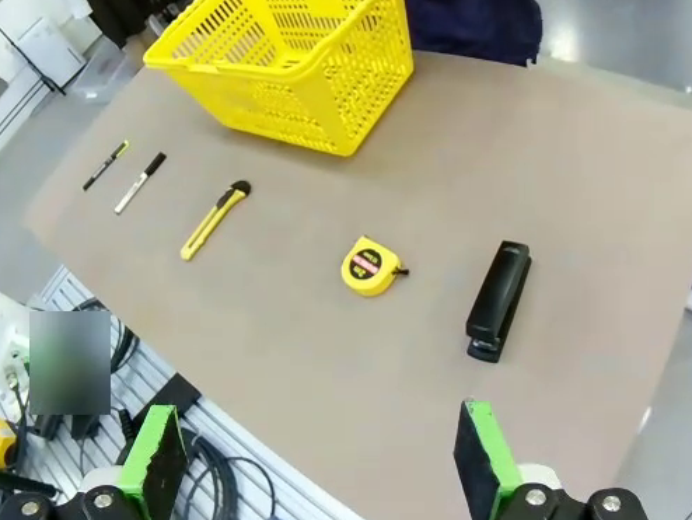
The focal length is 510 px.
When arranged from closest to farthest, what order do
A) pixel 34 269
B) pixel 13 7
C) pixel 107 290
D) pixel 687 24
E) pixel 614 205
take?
pixel 614 205 → pixel 107 290 → pixel 687 24 → pixel 34 269 → pixel 13 7

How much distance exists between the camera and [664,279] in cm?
44.8

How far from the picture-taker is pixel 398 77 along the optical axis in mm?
691

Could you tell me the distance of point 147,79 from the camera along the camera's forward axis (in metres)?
1.074

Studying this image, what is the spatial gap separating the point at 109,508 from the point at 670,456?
55.20 inches

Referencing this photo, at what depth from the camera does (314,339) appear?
0.562m

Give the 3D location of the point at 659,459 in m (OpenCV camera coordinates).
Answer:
(0.819, 0.511, 1.071)

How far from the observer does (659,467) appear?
3.479 feet

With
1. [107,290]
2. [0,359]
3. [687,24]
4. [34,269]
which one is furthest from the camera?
[34,269]

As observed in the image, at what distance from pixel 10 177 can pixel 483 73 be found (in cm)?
375.0

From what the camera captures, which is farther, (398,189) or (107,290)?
(107,290)

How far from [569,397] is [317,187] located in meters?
0.418

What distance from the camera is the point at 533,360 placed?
463 millimetres

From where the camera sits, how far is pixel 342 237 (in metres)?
0.622

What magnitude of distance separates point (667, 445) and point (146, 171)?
137.8cm

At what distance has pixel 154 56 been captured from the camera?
2.277 ft

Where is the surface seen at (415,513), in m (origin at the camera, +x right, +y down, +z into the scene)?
(0.067, 0.234, 0.427)

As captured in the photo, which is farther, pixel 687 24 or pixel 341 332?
pixel 687 24

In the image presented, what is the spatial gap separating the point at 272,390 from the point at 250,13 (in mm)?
625

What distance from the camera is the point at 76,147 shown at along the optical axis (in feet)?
3.404

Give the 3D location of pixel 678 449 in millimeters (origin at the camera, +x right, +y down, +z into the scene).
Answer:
(875, 489, 1060)

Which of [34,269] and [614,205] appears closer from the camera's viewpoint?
[614,205]

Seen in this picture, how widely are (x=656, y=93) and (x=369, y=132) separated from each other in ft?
5.047
